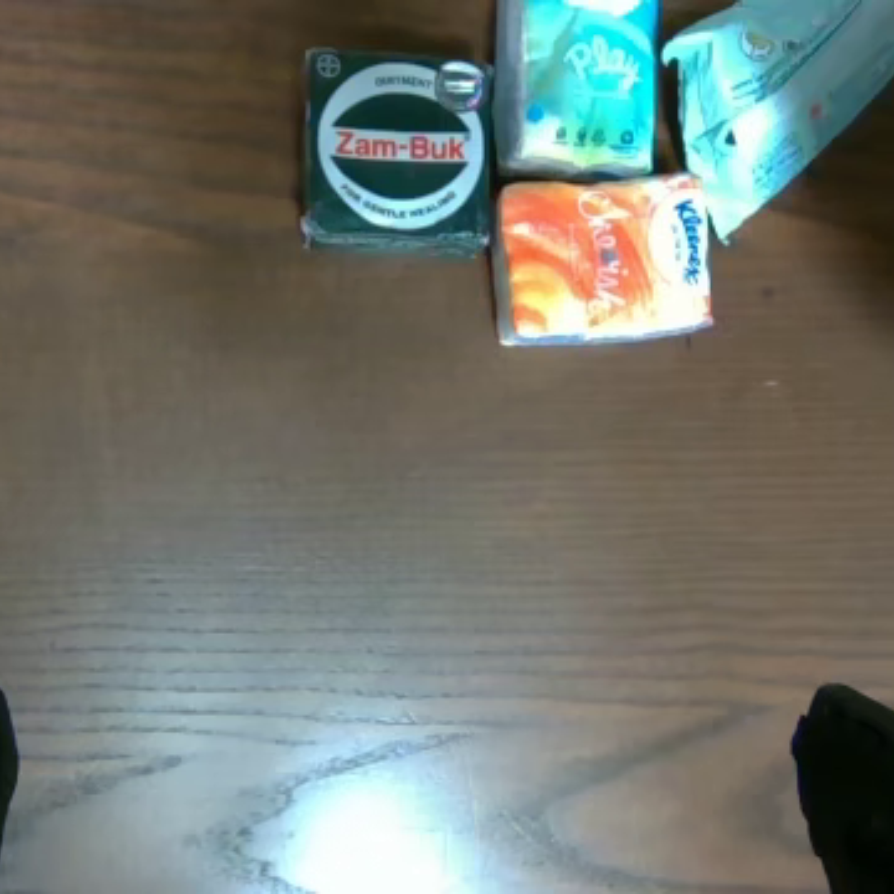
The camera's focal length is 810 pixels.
How far to the left or right of where the gripper is pointing is the teal tissue pack at 574,73 in millimeters?

Right: 58 mm

Is the gripper lined up with the green Zam-Buk tin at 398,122 to within 40 mm? Reply YES or NO.

NO

How far to go forward till I'm level with the green Zam-Buk tin in millimeters?

About 219 mm

520 mm forward along the gripper axis — would that still leave it short of the teal tissue pack at 574,73? Reply YES or NO.

NO

in gripper-cam coordinates, is the teal tissue pack at 574,73 an up move or a down move?

Up

